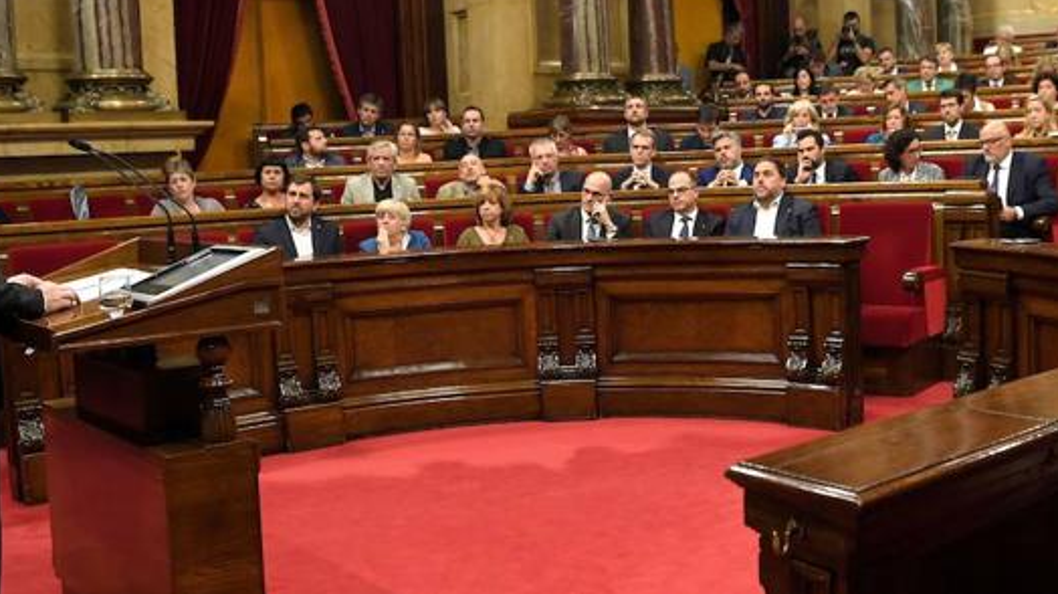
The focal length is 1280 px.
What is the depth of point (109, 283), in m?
2.78
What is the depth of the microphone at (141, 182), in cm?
286.7
